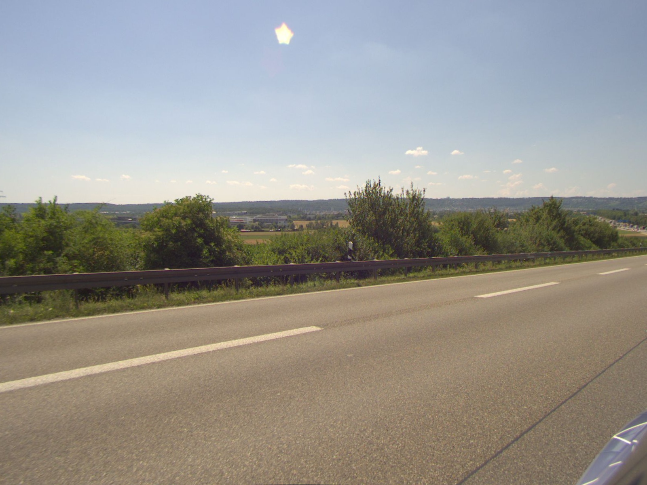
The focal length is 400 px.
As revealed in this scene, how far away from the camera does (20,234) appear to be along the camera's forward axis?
1092cm

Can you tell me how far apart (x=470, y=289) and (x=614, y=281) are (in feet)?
21.4

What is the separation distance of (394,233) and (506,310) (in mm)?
12657

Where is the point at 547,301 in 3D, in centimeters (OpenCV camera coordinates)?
(536, 136, 991)

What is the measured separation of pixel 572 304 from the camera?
9.54 metres

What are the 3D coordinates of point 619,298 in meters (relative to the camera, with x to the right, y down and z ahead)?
(7.57, 1.37, 10.69)

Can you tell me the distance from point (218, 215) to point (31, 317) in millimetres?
8337

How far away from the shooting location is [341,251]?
19013 mm

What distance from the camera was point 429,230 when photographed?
976 inches

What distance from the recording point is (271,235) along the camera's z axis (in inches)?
688

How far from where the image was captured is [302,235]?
1735 cm

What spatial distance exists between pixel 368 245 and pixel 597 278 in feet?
31.1

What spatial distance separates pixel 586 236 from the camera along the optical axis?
46898mm

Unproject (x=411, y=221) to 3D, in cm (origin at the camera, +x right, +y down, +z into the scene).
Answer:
(525, -120, 2425)

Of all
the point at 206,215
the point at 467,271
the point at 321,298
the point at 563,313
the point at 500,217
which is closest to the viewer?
the point at 563,313

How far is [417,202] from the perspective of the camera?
2449cm

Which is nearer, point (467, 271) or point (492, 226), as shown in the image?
point (467, 271)

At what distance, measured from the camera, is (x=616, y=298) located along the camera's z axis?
35.1 feet

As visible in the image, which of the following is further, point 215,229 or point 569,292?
point 215,229

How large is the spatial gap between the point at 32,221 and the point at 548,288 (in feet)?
51.2

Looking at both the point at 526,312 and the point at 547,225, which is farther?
the point at 547,225

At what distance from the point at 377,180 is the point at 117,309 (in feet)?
54.5

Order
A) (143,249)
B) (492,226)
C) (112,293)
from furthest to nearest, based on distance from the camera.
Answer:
(492,226)
(143,249)
(112,293)
